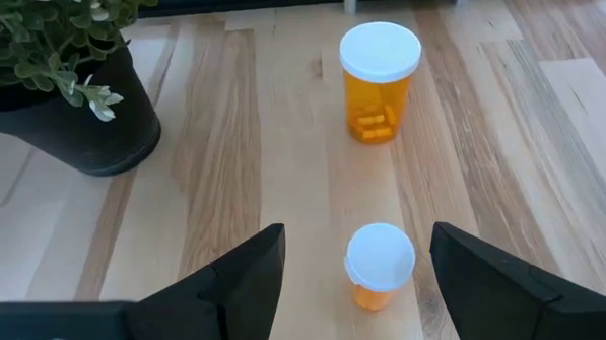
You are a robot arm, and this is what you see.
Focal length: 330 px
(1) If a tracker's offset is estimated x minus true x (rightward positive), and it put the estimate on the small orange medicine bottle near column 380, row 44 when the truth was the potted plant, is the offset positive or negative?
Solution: positive
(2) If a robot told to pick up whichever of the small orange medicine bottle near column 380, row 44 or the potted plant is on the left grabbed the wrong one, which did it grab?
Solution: the small orange medicine bottle
